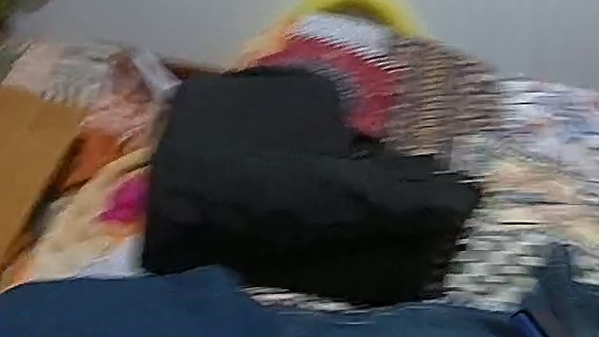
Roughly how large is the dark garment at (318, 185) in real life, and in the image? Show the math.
Physical size ≈ 24.7 cm
Edges: (154, 160), (472, 209)
Size in pixels = √((472 - 154)² + (209 - 160)²) = 322 px
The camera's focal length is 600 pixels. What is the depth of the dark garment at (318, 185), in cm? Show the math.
Depth = focal length × physical size / size in pixels = 600 × 24.7 / 322 = 46.0 cm
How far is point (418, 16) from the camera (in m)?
1.500
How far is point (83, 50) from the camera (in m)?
1.077
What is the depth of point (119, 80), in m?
1.031
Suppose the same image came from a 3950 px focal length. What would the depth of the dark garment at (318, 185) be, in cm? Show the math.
Depth = focal length × physical size / size in pixels = 3950 × 24.7 / 322 = 303.0 cm
